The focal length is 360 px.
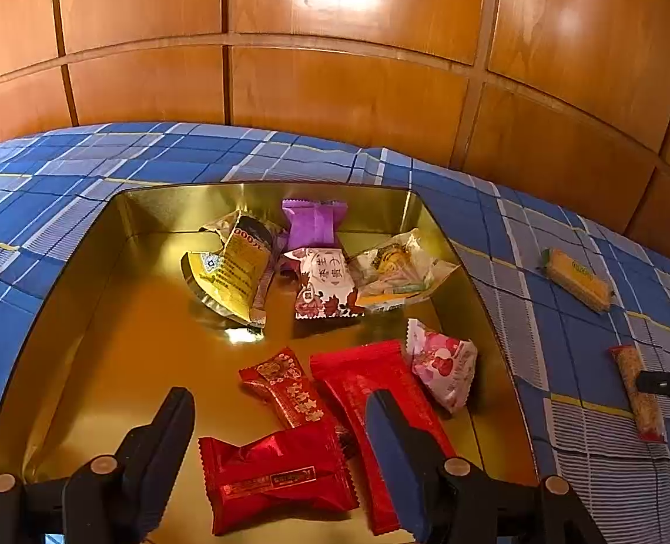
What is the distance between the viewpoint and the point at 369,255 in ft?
0.903

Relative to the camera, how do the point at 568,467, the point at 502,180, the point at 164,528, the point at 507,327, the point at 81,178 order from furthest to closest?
the point at 502,180
the point at 81,178
the point at 507,327
the point at 568,467
the point at 164,528

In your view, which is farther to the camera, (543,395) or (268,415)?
(543,395)

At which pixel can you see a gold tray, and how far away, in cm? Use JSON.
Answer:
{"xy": [76, 352], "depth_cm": 20.3}

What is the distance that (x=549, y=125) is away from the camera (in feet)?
1.526

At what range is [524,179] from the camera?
530 millimetres

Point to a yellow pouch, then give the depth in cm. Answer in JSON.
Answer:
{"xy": [232, 271], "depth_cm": 23.4}

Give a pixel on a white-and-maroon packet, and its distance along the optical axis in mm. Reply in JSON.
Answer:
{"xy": [322, 282], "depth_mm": 250}

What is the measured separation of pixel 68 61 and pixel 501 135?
812mm

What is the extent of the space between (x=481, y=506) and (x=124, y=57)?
741mm

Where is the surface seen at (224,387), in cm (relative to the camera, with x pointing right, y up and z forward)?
(-6.8, -7.2, 21.0)

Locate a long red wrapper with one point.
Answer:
(364, 393)

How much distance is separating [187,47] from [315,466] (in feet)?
2.019

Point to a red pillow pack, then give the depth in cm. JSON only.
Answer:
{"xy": [275, 476], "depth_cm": 15.2}

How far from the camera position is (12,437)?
12.0 centimetres

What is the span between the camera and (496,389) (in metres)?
0.186

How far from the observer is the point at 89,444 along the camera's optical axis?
160 mm

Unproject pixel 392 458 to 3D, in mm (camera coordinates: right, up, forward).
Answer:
(17, -49, 87)

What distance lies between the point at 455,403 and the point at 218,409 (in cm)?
14.5

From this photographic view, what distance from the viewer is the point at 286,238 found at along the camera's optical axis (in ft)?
0.990

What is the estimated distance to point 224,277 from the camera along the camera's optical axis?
0.230 metres

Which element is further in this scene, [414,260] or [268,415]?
[414,260]

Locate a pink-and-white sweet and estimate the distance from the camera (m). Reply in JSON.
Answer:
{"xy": [444, 365], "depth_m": 0.205}
